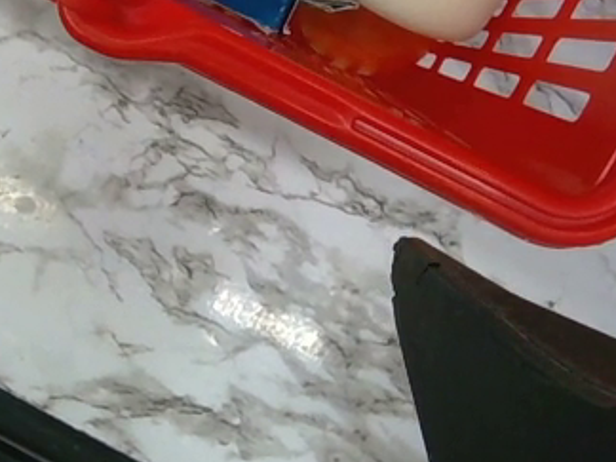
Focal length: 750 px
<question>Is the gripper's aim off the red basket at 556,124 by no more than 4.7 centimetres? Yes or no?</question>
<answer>no</answer>
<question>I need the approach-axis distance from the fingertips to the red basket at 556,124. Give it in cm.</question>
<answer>6.5 centimetres</answer>
